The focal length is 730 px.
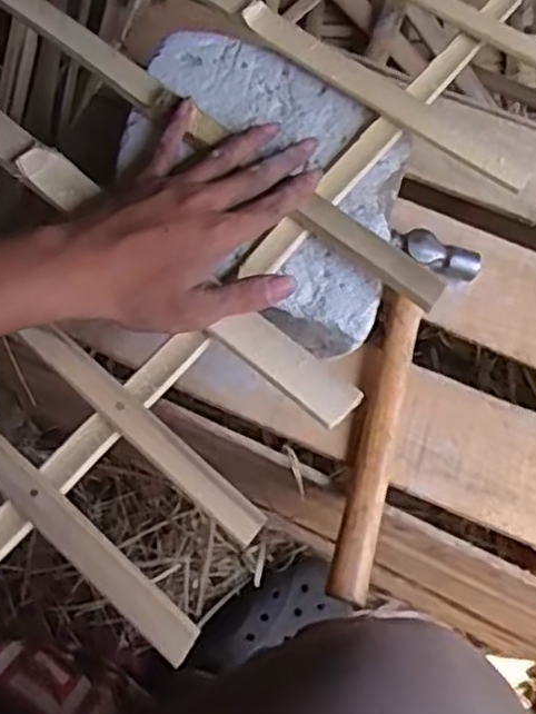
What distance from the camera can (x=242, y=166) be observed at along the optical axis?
1.518ft

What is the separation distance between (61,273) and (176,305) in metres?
0.068

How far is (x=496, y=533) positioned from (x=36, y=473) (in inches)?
12.35

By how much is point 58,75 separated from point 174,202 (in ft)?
2.174

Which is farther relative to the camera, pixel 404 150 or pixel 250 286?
pixel 404 150

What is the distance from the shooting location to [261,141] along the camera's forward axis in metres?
0.467

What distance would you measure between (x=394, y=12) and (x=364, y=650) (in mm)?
788

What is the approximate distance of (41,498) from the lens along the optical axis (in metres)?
0.399

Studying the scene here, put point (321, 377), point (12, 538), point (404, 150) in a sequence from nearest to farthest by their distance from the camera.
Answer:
point (12, 538), point (321, 377), point (404, 150)

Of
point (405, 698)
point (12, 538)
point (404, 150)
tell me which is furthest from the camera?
point (404, 150)

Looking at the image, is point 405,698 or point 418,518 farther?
point 418,518

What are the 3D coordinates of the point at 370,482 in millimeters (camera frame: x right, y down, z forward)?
(65, 78, 505)

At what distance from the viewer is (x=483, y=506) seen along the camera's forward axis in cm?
53.5

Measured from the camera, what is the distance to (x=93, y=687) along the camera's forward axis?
0.577 metres

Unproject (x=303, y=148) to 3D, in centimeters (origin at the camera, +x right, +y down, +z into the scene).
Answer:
(2.2, -13.9, 47.2)

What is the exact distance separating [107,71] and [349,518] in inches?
13.56

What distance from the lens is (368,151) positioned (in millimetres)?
490

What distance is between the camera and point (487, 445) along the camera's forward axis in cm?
55.0

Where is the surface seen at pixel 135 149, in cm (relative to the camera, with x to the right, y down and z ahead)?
(-9.2, -14.4, 48.2)

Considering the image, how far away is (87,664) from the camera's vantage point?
58.4cm

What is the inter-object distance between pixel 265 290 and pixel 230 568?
460mm

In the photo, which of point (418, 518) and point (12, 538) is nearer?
point (12, 538)

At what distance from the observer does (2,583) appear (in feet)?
2.464
